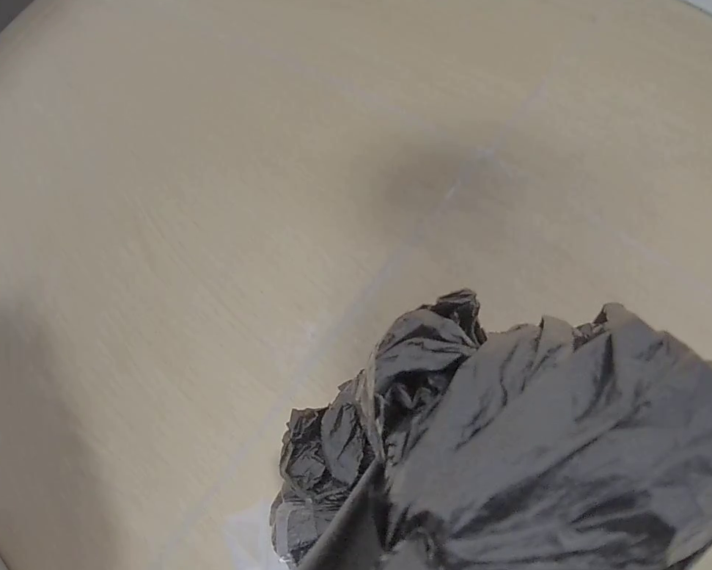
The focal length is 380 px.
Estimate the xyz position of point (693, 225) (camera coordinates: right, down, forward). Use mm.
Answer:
(175, -29, 149)

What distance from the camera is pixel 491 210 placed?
179 mm

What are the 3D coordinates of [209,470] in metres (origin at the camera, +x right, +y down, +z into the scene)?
(-0.072, 0.088, 0.171)

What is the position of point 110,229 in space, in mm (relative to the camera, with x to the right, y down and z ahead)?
(-165, -33, 235)

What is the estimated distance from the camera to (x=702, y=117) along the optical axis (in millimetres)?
164

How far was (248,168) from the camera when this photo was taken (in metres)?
0.222

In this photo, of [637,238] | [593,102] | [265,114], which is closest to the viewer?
[637,238]

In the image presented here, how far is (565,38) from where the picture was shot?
205 millimetres

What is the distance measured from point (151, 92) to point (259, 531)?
1.039ft

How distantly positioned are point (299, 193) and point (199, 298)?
78 mm

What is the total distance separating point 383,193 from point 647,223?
140 mm

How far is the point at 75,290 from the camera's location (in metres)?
0.226

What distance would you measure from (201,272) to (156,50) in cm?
24.9

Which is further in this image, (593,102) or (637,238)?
(593,102)

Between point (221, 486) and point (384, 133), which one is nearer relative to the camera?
point (221, 486)

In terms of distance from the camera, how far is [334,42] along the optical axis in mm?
246

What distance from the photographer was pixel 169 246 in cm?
21.8

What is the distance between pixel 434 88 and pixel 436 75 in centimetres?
1.2

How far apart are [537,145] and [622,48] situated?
0.400 ft

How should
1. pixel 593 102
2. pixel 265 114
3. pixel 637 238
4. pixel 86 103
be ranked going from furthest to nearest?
1. pixel 86 103
2. pixel 265 114
3. pixel 593 102
4. pixel 637 238

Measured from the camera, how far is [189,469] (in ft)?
0.569

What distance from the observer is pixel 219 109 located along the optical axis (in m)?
0.247

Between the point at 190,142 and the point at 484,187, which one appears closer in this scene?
the point at 484,187
